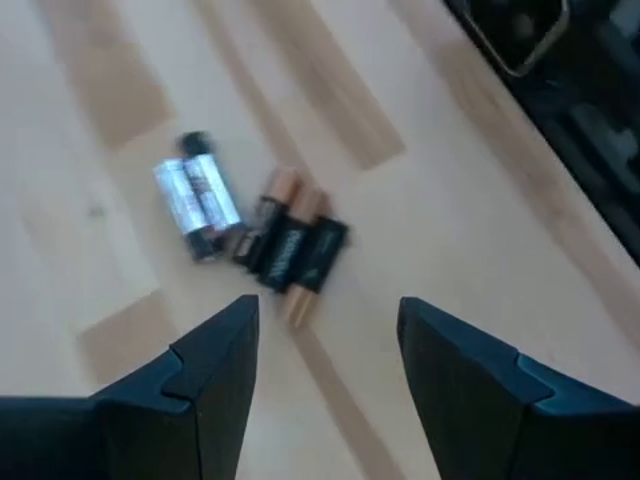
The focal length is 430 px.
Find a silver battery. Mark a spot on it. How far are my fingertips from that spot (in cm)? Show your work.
Where the fingertips would meet: pixel (333, 319), depth ≈ 11.0 cm
Silver battery: pixel (202, 168), depth ≈ 19.1 cm
Forward = object depth - fingertip depth = 19.1 - 11.0 = 8.1 cm
Right of the fingertips ≈ -5.1 cm
Down from the fingertips ≈ -5.2 cm
Distance = sqrt(forward^2 + right^2 + down^2) = sqrt(8.1^2 + (-5.1)^2 + (-5.2)^2) = 10.9 cm
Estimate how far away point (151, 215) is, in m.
0.205
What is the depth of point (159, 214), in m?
0.204
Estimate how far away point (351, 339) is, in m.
0.185
